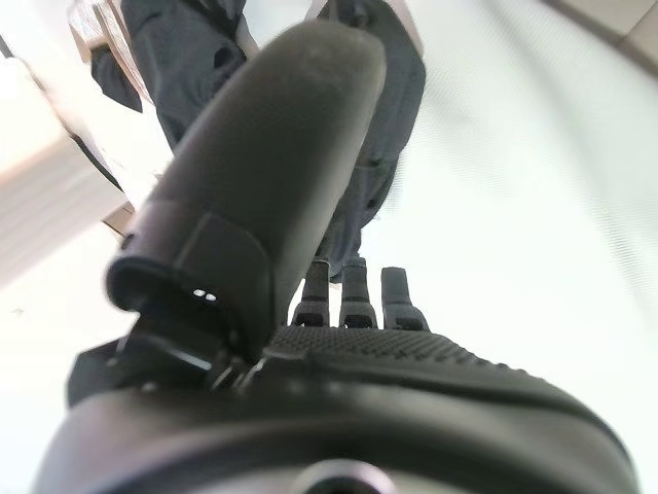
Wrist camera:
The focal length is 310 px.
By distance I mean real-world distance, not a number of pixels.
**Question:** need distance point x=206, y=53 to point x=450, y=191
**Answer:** I get 0.358 m.

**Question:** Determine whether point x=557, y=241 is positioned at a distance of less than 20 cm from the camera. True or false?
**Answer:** false

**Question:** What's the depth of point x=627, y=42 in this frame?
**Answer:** It's roughly 0.321 m from the lens.

